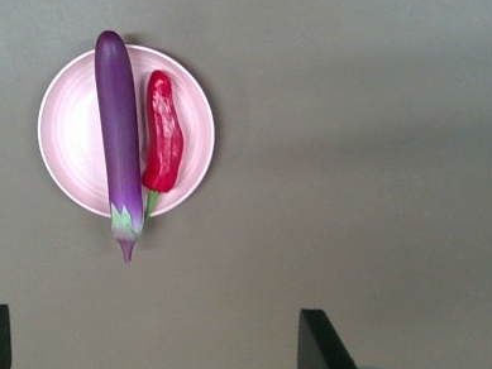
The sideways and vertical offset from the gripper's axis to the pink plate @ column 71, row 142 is 0.123 meters to the left and 0.039 meters up.
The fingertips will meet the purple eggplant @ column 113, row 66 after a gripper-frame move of 0.064 meters to the left, 0.121 meters up and 0.344 meters forward.
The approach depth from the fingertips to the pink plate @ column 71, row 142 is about 0.409 meters.
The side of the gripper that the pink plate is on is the left.
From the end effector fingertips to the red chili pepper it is 0.371 meters.
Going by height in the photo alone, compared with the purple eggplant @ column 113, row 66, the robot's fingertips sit lower.
